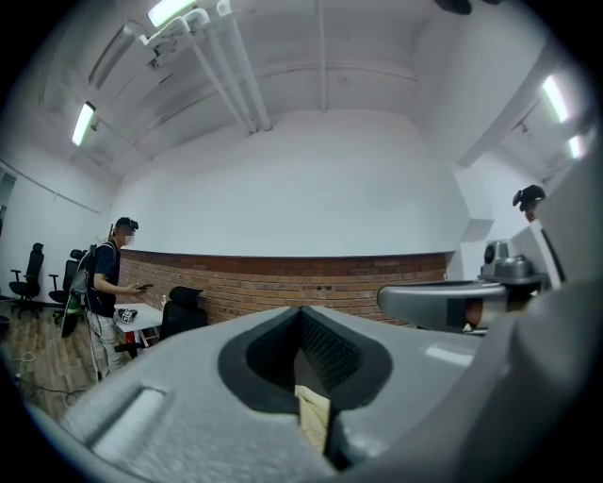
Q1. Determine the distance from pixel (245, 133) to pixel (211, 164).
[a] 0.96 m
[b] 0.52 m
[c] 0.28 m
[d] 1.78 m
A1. [b] 0.52 m

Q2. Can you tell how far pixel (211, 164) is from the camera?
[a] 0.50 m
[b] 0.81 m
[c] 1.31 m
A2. [c] 1.31 m

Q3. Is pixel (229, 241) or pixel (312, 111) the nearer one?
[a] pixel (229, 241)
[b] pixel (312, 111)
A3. [a] pixel (229, 241)

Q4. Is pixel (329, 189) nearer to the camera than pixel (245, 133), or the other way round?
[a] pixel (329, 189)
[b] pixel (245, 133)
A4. [a] pixel (329, 189)

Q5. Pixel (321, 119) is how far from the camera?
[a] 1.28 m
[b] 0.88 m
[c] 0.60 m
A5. [a] 1.28 m

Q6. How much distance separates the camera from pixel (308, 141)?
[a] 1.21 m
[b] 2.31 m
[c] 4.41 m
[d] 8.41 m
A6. [a] 1.21 m

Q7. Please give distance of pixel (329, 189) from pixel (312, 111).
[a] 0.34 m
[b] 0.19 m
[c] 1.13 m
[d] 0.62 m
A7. [c] 1.13 m

